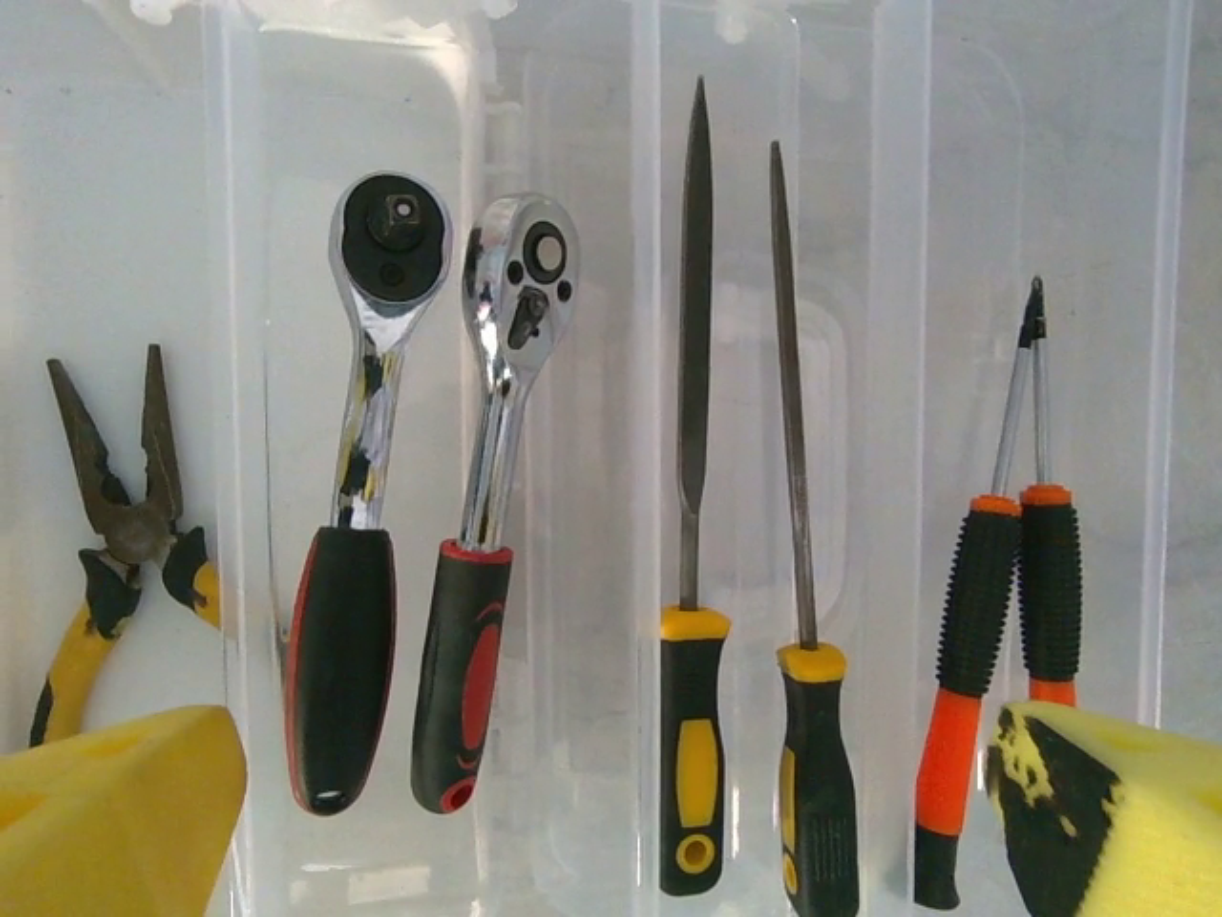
For a 3 cm opening, is the red-and-black grip at (472, 577) narrow enough?
Answer:
yes
At what distance from the camera does the pliers appear? Reply in plain English.
Answer:
From where the picture was taken, the pliers is about 23.5 cm away.
What is the longest dimension of the red-and-black grip at (472, 577)? Reply in plain English.
Answer:
Taking its longest dimension, the red-and-black grip at (472, 577) measures about 6.6 cm.
